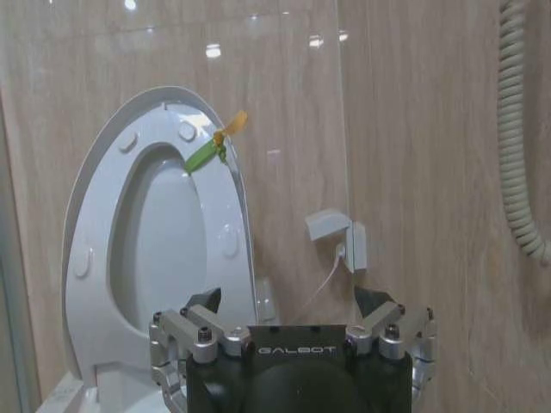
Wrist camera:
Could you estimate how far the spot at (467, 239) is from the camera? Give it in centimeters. 36.5 centimetres
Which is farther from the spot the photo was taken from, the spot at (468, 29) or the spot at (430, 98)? The spot at (430, 98)
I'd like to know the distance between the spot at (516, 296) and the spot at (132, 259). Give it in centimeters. 65.7 centimetres
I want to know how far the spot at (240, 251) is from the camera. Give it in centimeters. 54.8 centimetres
